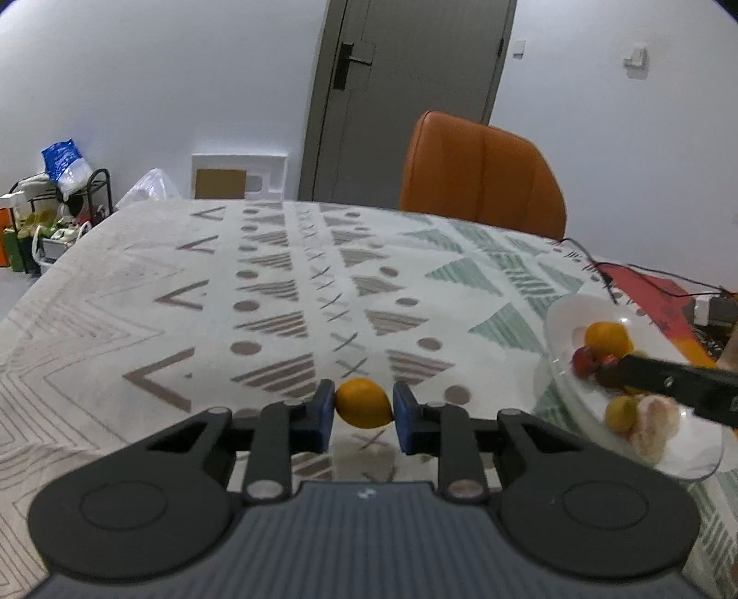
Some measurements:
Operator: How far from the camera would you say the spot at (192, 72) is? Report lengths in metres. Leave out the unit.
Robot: 1.107
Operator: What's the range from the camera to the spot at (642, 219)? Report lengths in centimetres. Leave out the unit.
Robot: 75.0
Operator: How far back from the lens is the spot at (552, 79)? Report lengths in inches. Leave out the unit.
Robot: 40.2
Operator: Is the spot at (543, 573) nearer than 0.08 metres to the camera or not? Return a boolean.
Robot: True
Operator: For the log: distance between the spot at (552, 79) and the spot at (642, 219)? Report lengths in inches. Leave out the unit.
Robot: 28.9
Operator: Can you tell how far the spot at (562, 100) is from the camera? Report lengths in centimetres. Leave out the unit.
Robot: 99.8
